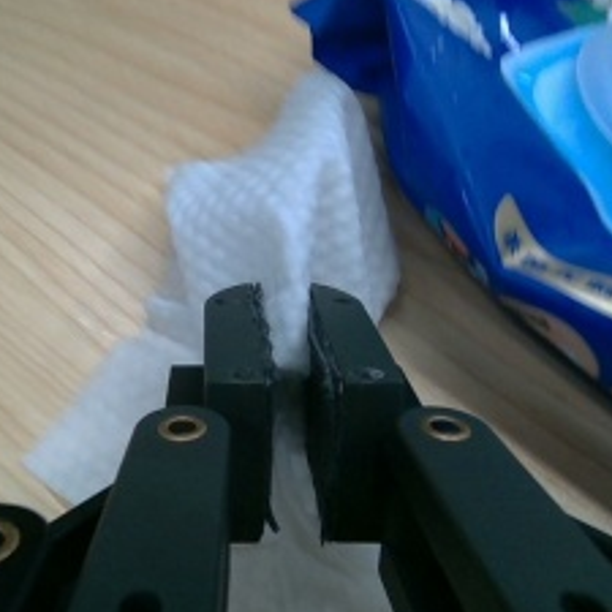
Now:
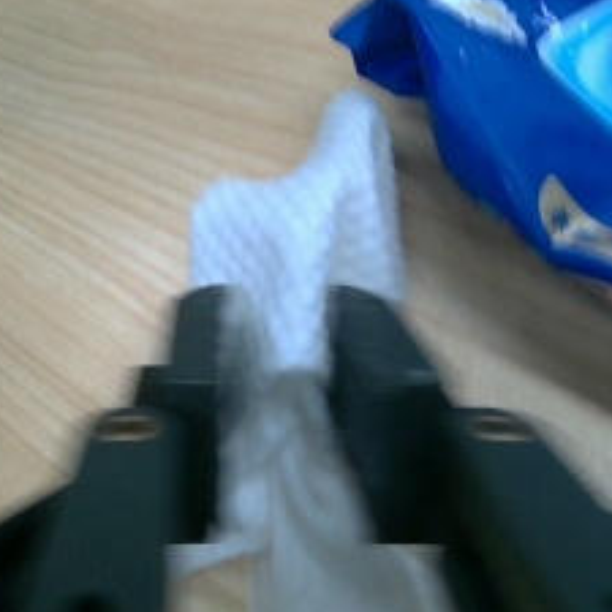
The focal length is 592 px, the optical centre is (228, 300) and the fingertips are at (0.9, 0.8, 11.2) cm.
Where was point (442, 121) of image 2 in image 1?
[403, 121]
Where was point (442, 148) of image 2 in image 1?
[393, 150]
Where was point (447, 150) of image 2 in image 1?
[402, 153]
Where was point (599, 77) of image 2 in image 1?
[555, 107]
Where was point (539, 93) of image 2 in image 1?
[503, 111]
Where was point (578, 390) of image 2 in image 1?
[495, 422]
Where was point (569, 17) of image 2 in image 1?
[530, 43]
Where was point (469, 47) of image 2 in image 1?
[440, 47]
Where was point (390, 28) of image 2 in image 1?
[357, 13]
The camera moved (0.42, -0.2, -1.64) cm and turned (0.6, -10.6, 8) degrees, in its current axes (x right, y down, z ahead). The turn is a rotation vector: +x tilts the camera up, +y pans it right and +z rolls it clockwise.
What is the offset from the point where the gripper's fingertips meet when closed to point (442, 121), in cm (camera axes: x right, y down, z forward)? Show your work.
Same point in image 1: (403, 121)
Lens distortion: small
With the camera's turn undone = (403, 121) rotated by (-0.6, 10.6, -8) degrees = (500, 83)
Shift in x = 500 − 442 = 58 px
Pixels from centre = 500 − 228 = 272 px
Depth = (focal length × move right − pixels from centre × move ahead) / shift = (592 × 0.42 − 272 × (-1.64)) / 58 = (248.64 − (-446.08)) / 58 = 694.72 / 58 = 12.0 cm
Right of the camera = (x − centre x) × depth / focal length = (442 − 228) × 12.0 / 592 = 4.3 cm
Down from the camera = (y − centre y) × depth / focal length = (121 − 300) × 12.0 / 592 = -3.6 cm
Offset = (right, down, depth) − fingertips = (4.3, -3.6, 12.0) − (0.9, 0.8, 11.2) = (3.4, -4.4, 0.8) cm
Between the fingers? no
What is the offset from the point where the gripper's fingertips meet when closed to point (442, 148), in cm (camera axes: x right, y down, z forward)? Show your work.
Same point in image 1: (393, 150)
Lens distortion: small
With the camera's turn undone = (393, 150) rotated by (-0.6, 10.6, -8) degrees = (493, 116)
Shift in x = 493 − 442 = 51 px
Pixels from centre = 493 − 228 = 265 px
Depth = (focal length × move right − pixels from centre × move ahead) / shift = (592 × 0.42 − 265 × (-1.64)) / 51 = (248.64 − (-434.6)) / 51 = 683.24 / 51 = 13.4 cm
Right of the camera = (x − centre x) × depth / focal length = (442 − 228) × 13.4 / 592 = 4.8 cm
Down from the camera = (y − centre y) × depth / focal length = (148 − 300) × 13.4 / 592 = -3.4 cm
Offset = (right, down, depth) − fingertips = (4.8, -3.4, 13.4) − (0.9, 0.8, 11.2) = (3.9, -4.2, 2.2) cm
Between the fingers? no
